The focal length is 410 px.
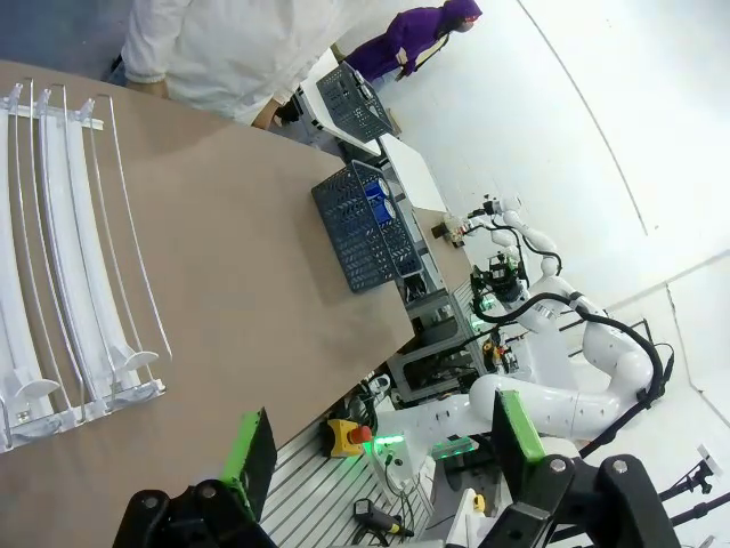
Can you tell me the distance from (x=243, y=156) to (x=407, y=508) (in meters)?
0.998

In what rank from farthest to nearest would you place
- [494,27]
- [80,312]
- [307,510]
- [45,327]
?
[494,27], [307,510], [80,312], [45,327]

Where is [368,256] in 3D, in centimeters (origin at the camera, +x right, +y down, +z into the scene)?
(-1.0, -9.0, 94.0)

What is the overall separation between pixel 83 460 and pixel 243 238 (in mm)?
451

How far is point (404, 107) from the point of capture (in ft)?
13.937

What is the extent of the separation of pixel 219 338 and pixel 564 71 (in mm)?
4316

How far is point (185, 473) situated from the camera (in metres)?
0.410

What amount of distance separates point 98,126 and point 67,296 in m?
0.259

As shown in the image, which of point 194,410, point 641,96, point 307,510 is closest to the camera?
point 194,410

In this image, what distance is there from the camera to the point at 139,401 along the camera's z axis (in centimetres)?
38.5

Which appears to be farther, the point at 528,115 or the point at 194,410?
the point at 528,115

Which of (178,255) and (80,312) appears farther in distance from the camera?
(178,255)

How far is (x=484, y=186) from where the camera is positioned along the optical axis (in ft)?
13.410

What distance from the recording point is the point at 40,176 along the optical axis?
349 millimetres

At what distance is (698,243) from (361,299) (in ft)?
13.182

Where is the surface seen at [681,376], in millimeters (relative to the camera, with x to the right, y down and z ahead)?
(3263, 851, 3458)

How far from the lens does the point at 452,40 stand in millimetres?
3850

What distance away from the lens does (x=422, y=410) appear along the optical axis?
1.023 meters

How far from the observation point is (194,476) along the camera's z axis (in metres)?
0.418

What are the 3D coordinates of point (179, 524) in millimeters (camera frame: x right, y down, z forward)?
(-49, 58, 85)

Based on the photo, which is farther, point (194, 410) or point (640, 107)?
point (640, 107)

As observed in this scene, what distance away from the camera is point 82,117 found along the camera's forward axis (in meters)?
0.416

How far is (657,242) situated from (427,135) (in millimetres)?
2680
